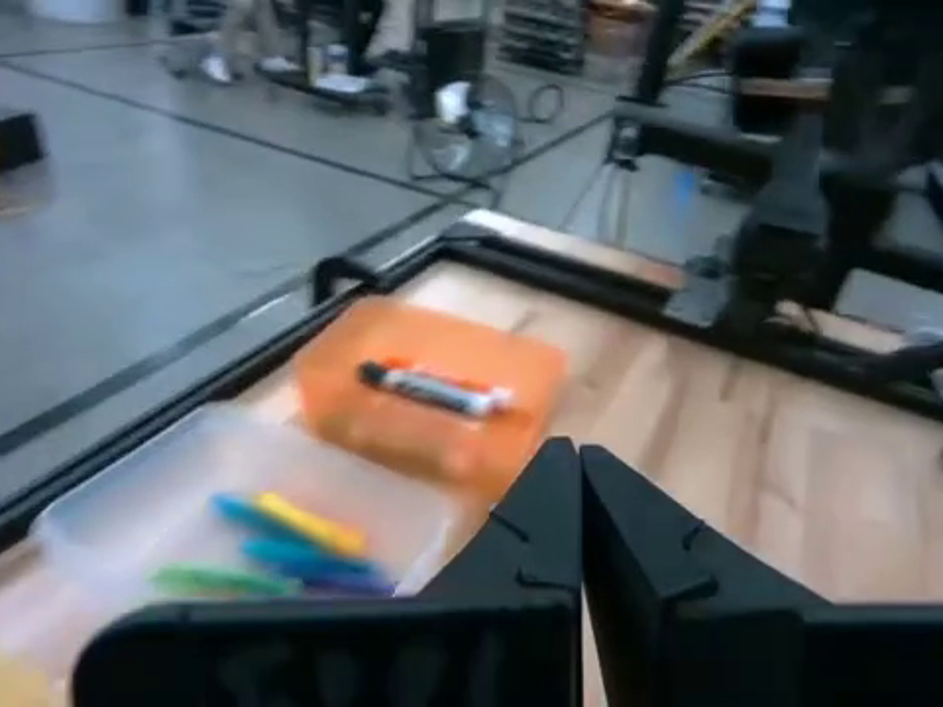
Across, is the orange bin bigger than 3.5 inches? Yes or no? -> yes
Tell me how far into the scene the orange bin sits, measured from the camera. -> 18.7 inches
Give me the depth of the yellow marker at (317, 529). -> 15.7 inches
